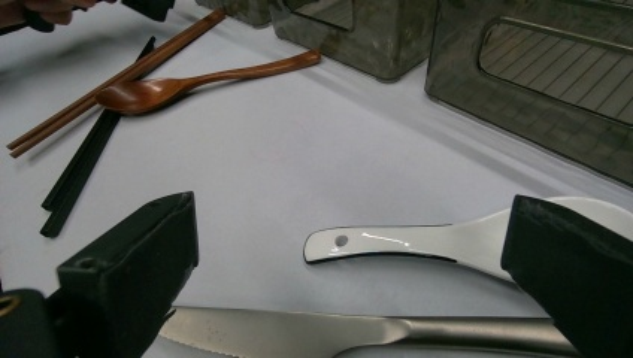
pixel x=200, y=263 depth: 0.16 metres
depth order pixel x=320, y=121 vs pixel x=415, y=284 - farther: Pixel x=320, y=121
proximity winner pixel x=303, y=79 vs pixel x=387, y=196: Pixel x=387, y=196
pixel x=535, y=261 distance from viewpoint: 0.08 metres
